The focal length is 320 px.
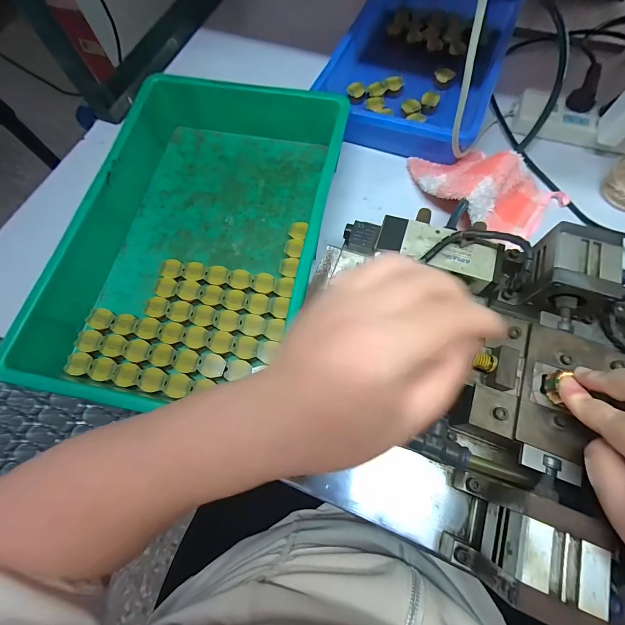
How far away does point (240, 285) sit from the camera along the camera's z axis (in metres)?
0.396

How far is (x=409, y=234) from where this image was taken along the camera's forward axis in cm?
34.6

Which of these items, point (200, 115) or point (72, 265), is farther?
point (200, 115)

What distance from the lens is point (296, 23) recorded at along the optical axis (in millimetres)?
637

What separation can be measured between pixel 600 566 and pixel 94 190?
560 mm

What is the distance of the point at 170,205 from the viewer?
458 millimetres

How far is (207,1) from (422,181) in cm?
62.5

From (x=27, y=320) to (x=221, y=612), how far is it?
1.019ft

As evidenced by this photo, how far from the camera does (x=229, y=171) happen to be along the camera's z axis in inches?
19.10

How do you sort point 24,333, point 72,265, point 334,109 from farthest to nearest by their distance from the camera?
point 334,109 → point 72,265 → point 24,333

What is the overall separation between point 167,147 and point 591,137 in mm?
627

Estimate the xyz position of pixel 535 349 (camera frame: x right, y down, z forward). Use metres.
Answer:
(0.186, 0.030, 0.272)

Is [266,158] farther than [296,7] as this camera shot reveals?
No

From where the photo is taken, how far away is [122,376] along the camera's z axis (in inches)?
13.76

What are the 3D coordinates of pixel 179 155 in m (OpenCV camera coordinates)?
(-0.213, -0.251, 0.495)

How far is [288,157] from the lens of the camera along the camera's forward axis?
0.486 meters

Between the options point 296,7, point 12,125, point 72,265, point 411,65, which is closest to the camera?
point 72,265

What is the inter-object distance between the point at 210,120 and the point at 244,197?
0.467 feet

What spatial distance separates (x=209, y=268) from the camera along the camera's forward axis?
0.401 metres

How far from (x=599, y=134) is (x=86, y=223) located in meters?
0.677

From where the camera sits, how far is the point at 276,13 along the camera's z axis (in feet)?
2.066

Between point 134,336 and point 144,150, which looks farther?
point 144,150

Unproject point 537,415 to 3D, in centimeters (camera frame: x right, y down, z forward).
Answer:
(17.5, 7.9, 25.4)
